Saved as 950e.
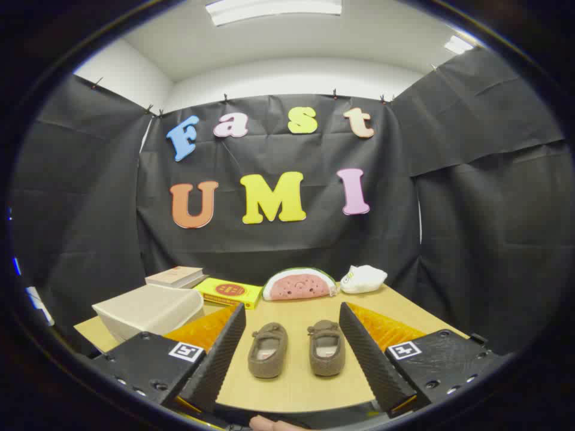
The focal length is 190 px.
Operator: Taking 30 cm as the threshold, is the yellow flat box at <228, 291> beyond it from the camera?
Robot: yep
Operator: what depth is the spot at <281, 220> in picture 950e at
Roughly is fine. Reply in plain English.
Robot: About 108 cm.
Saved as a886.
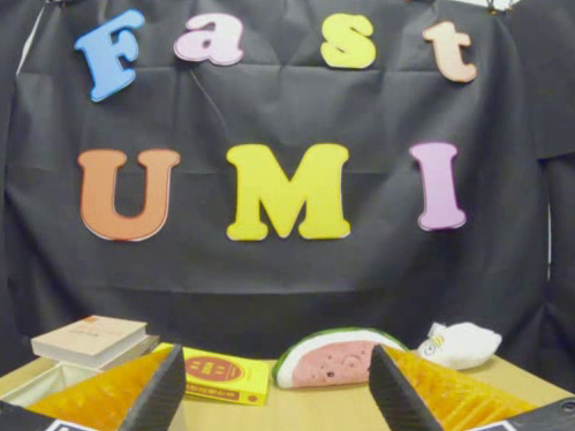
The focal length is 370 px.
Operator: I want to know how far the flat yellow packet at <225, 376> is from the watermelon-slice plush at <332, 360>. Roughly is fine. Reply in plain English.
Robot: Best guess: 23 cm.
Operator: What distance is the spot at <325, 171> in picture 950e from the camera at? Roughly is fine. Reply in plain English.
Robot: Somewhere near 111 cm.
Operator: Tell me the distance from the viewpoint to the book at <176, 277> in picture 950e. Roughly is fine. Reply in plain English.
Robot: Its depth is about 71 cm.
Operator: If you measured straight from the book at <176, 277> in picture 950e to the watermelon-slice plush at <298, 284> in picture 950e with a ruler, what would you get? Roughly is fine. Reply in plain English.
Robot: About 54 cm.
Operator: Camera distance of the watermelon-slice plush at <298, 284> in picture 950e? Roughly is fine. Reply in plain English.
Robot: It's roughly 73 cm from the lens.
